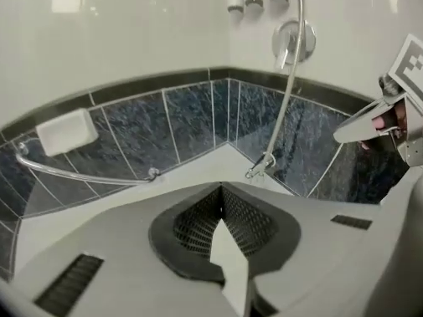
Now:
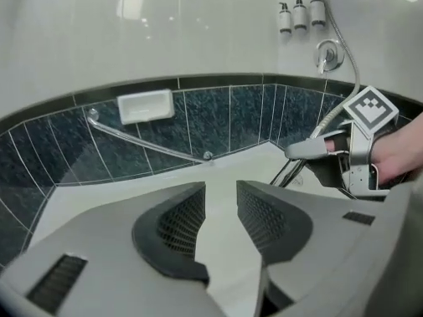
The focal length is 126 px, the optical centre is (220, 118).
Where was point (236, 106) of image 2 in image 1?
[177, 113]
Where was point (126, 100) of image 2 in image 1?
[44, 130]
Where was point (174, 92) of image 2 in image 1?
[91, 110]
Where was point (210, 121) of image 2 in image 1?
[146, 136]
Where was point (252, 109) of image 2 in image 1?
[200, 113]
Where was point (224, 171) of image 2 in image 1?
[175, 187]
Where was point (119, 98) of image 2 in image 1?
[37, 128]
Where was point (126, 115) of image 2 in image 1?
[48, 146]
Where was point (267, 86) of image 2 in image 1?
[217, 83]
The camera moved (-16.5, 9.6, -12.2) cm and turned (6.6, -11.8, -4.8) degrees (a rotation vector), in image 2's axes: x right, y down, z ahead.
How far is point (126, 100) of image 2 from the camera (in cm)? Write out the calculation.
Match in image 1: (44, 130)
Lens distortion: too large to triangulate
Depth by eye ≈ 44.6 cm
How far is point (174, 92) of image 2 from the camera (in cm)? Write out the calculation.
Match in image 1: (91, 110)
Lens distortion: too large to triangulate
Depth by eye ≈ 53.3 cm
